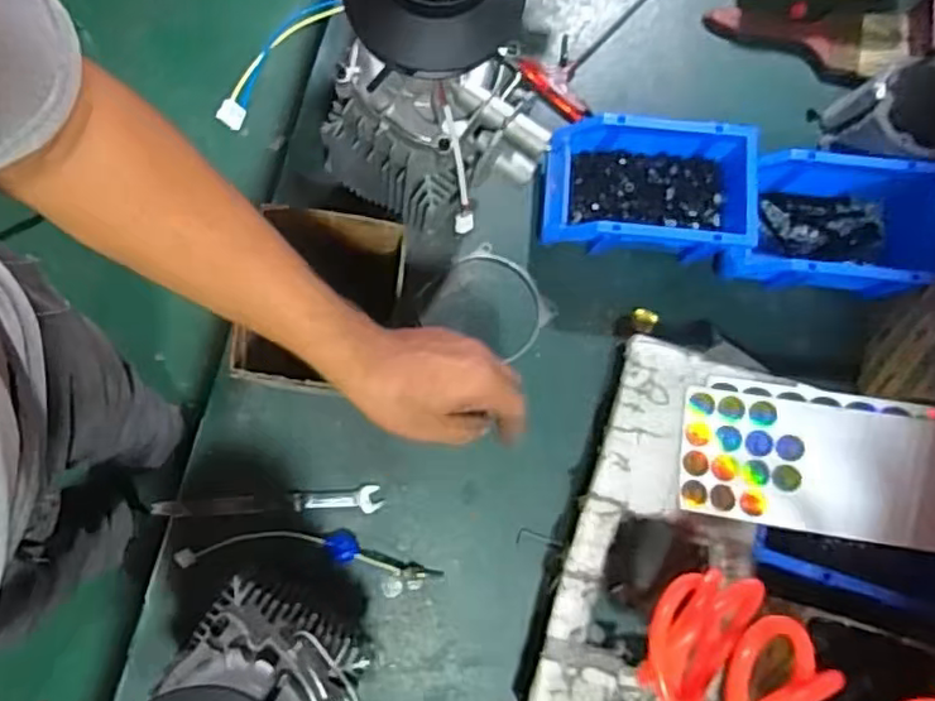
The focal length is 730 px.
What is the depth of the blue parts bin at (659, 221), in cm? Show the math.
Edge pixels: (540, 177), (756, 195)
Real size parallel to the image plane ~ 20.5 cm
Size in the image = sqrt((756 - 540)**2 + (195 - 177)**2) = 217 px
Depth = focal length * real size / size in the image = 730 * 20.5 / 217 = 69.0 cm
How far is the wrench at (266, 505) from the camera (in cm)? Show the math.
Edge pixels: (150, 505), (381, 499)
Real size parallel to the image plane ~ 21.1 cm
Size in the image = sqrt((381 - 150)**2 + (505 - 499)**2) = 231 px
Depth = focal length * real size / size in the image = 730 * 21.1 / 231 = 66.7 cm
